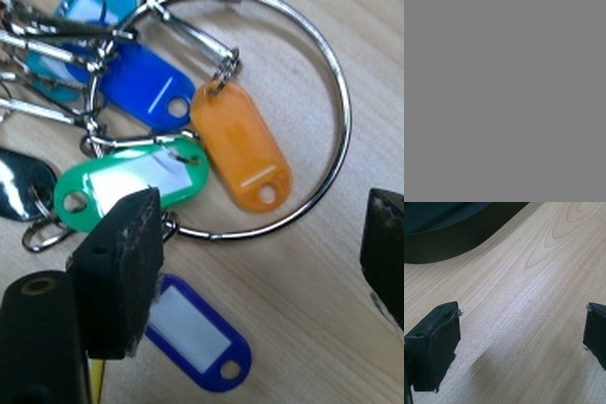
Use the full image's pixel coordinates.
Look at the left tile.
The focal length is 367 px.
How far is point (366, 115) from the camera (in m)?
0.133
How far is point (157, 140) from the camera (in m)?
0.117
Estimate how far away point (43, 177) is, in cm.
11.8
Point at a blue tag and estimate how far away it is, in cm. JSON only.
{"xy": [202, 335], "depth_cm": 12.1}
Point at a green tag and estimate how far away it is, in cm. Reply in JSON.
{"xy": [130, 181], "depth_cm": 11.3}
